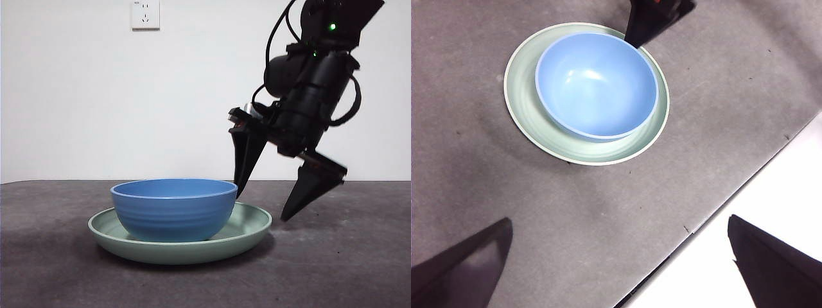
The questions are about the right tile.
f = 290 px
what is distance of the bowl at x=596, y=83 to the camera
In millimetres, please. 381 mm.
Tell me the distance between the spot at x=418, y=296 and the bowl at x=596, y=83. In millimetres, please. 335 mm.
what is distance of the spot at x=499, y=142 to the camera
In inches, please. 13 in.
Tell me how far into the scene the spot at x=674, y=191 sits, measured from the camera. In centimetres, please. 36 cm.
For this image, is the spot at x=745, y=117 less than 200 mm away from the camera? No.
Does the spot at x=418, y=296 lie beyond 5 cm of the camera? Yes.
